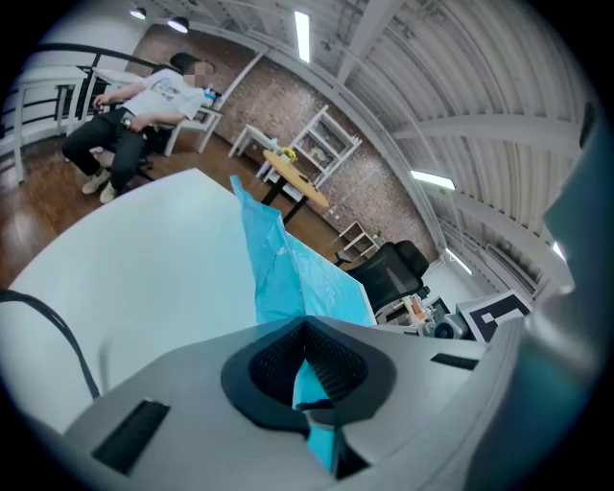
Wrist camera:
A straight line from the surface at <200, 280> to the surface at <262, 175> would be 3.43 m long.
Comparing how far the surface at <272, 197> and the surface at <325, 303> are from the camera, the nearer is the surface at <325, 303>.
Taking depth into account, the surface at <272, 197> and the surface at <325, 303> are 1.45 m apart.
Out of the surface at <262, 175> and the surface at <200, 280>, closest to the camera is the surface at <200, 280>.
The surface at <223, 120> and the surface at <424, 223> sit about 6.76 m from each other.
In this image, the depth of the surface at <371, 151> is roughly 3.09 m.
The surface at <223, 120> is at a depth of 2.66 m.
